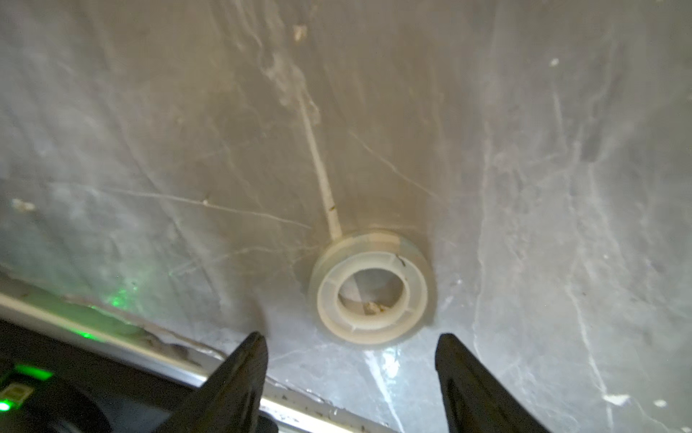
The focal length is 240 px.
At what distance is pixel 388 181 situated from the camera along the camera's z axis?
8.2 centimetres

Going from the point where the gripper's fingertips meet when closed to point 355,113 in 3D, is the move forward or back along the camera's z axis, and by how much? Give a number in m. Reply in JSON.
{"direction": "back", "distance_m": 0.021}

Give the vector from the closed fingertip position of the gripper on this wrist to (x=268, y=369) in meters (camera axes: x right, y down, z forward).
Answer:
(-0.037, 0.019, 0.016)

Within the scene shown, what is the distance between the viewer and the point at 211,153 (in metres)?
0.077

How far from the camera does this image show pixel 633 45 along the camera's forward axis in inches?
2.75

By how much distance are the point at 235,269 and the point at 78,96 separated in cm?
6.7

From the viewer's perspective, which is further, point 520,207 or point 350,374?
point 350,374

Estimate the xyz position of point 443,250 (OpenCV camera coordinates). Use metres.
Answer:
(0.037, 0.014, 0.092)

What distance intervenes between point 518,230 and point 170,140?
12.3 cm

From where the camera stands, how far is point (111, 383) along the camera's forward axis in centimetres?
9.8

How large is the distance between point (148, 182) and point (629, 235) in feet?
0.575

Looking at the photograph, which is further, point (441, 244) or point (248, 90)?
point (441, 244)

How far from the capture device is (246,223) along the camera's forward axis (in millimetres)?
86

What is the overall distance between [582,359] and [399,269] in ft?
0.351

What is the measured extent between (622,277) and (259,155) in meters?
0.150

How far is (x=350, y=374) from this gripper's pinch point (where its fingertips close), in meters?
0.030

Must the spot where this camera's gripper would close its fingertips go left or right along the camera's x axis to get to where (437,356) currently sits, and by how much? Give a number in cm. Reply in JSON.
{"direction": "right", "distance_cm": 3.5}

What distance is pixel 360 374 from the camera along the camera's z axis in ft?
0.376

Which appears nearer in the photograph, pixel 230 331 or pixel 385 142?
pixel 385 142

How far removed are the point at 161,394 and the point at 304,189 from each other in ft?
0.341

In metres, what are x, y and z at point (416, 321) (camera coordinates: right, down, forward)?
(0.030, 0.045, 0.104)

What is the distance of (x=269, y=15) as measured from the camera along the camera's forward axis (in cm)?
6.5

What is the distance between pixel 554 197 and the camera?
0.283 ft

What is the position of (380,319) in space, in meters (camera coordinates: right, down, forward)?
(0.013, 0.043, 0.101)

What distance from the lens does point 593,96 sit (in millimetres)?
75
